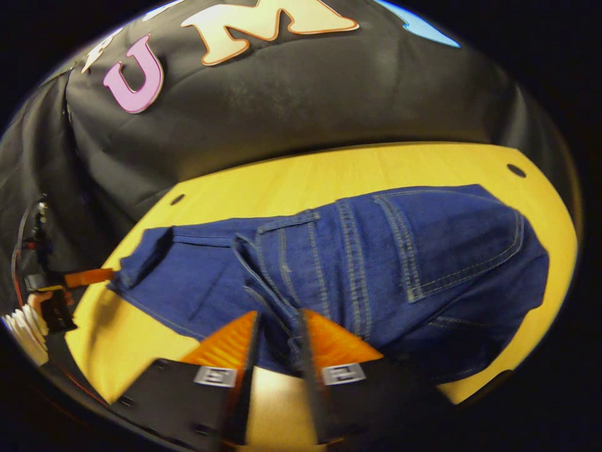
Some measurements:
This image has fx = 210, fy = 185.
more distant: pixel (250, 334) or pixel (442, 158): pixel (442, 158)
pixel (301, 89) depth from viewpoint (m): 0.310
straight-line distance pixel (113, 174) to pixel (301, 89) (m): 0.656
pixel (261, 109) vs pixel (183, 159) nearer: pixel (261, 109)
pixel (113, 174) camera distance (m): 0.434
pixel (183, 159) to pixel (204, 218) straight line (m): 0.267
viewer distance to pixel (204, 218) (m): 0.370
